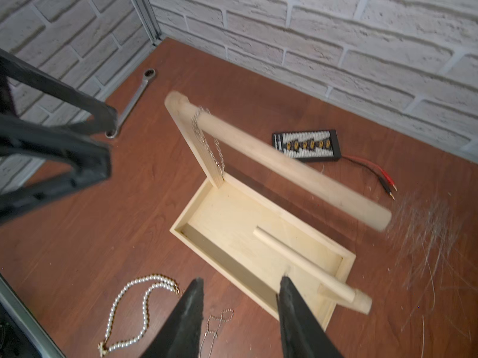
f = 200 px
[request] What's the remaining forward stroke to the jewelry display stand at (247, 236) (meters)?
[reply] 0.244
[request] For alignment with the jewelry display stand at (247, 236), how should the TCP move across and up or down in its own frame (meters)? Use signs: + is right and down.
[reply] 0.008, 0.191
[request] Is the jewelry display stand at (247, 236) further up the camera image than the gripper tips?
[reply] yes
